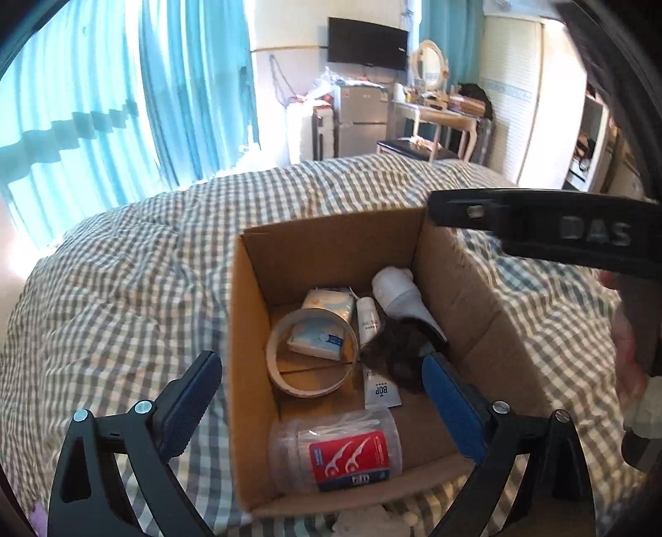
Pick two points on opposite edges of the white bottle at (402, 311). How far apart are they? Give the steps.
Real size ~ 3.6 cm
Opposite edges: (391, 318), (423, 301)
Size in pixels = sqrt((423 - 391)**2 + (318 - 301)**2) = 36 px
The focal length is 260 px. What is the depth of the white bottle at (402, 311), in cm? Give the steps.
Depth = focal length * real size / size in pixels = 260 * 3.6 / 36 = 26.0 cm
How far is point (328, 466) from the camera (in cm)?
13.3
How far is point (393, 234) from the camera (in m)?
0.244
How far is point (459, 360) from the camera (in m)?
0.209
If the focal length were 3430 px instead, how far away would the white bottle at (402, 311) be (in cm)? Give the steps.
Depth = focal length * real size / size in pixels = 3430 * 3.6 / 36 = 343.0 cm
